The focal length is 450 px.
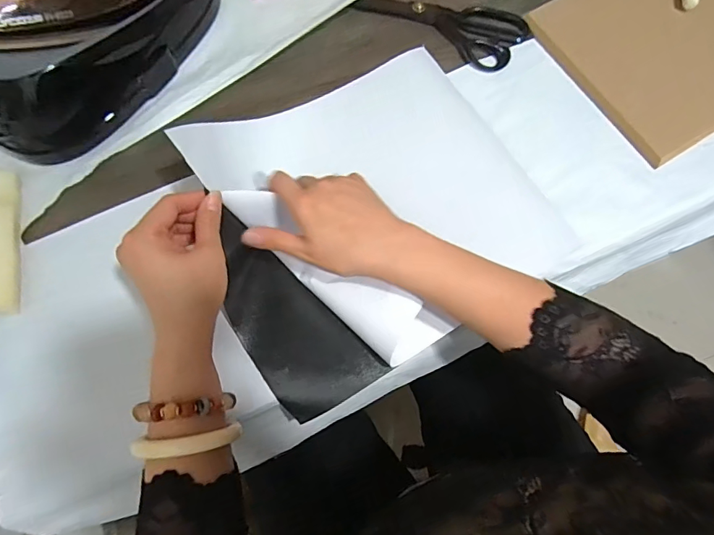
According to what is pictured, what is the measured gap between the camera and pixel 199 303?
357 millimetres

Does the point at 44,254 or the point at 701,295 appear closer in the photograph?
the point at 44,254

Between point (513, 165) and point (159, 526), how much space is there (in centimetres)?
46.8

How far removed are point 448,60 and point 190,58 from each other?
0.997ft

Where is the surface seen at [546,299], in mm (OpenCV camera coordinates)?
(154, 26, 358)

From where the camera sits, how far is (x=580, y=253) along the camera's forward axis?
18.19 inches

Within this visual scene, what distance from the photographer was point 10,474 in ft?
1.35

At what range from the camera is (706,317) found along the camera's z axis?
1.14 m

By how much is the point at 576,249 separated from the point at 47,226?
0.55 meters

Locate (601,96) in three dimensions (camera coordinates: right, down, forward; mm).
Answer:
(288, -200, 514)

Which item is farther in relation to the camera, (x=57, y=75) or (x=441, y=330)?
(x=57, y=75)

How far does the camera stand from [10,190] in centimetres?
48.7

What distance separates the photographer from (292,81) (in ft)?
1.80

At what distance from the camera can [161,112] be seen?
52.3cm

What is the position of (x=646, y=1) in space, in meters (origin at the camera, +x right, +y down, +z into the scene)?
(0.362, -0.331, 0.543)

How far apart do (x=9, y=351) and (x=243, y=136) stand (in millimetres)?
293

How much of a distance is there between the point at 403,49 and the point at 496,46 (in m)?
0.11

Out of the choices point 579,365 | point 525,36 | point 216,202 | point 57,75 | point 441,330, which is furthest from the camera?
point 525,36

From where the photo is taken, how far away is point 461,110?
519mm

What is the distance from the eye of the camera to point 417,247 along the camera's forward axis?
0.38 m

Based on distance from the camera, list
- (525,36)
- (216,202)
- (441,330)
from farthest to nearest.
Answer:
(525,36) > (441,330) > (216,202)

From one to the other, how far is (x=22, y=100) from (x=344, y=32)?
0.34 metres

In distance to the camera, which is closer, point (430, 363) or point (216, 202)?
point (216, 202)
